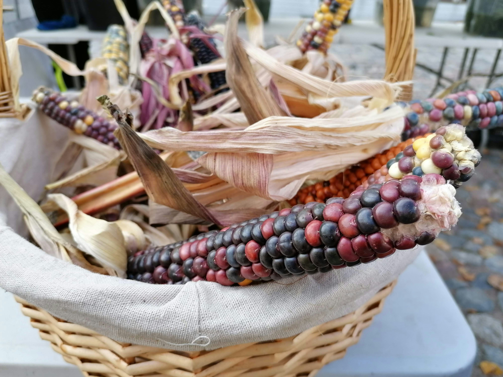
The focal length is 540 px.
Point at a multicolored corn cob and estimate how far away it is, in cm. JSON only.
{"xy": [326, 224], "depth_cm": 23.3}
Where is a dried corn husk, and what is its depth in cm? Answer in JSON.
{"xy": [95, 236], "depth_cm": 30.5}
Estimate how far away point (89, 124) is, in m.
0.395
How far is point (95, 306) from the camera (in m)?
0.253
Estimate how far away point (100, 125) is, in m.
0.395
